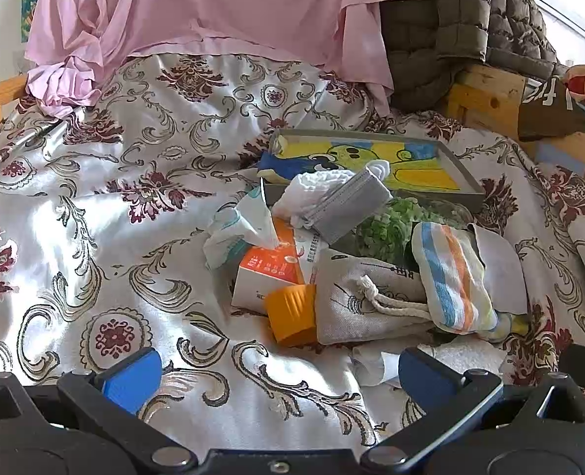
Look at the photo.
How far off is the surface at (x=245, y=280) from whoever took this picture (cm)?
~32cm.
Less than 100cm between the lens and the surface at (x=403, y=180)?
Yep.
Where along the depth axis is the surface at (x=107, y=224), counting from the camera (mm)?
~371mm.
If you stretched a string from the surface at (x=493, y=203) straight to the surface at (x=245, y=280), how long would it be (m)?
~0.44m.
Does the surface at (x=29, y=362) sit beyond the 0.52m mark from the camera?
Nope.
